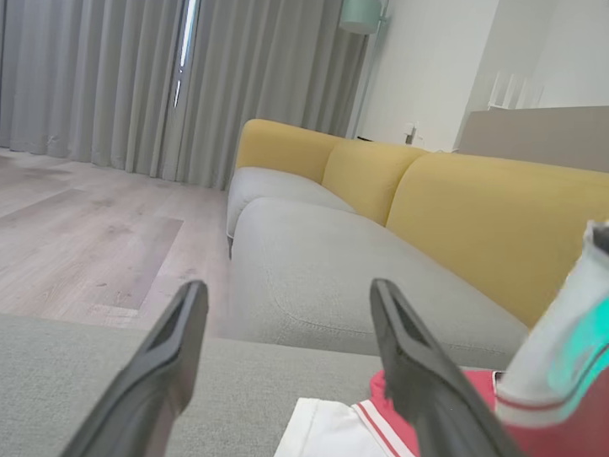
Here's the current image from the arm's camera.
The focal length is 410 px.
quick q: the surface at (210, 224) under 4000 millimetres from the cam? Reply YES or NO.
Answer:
YES
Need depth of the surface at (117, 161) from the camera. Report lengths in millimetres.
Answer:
3410
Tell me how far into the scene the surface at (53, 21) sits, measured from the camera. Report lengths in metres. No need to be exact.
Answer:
3.11
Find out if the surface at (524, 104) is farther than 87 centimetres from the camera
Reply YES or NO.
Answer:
YES
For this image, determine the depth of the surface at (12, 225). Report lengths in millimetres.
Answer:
1614
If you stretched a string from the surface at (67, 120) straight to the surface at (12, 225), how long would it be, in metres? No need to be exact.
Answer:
1.99
